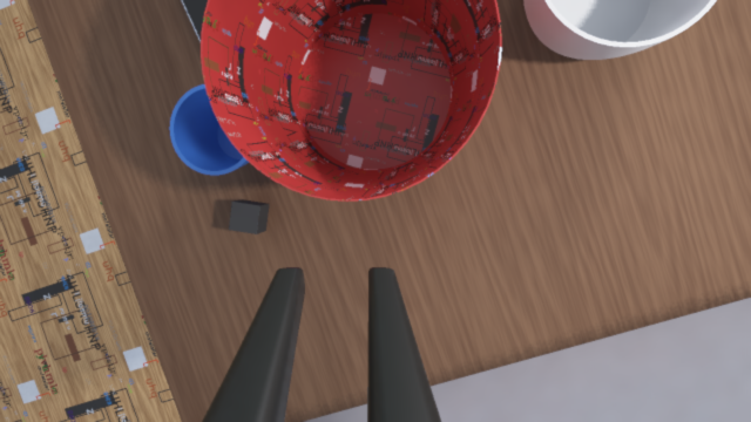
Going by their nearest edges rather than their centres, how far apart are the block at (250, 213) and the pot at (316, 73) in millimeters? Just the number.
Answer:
84
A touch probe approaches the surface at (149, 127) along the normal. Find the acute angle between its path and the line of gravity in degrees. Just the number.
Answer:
0
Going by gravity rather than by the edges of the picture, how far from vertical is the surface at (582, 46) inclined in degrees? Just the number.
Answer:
3
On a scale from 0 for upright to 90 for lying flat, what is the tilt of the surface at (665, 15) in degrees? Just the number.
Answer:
10
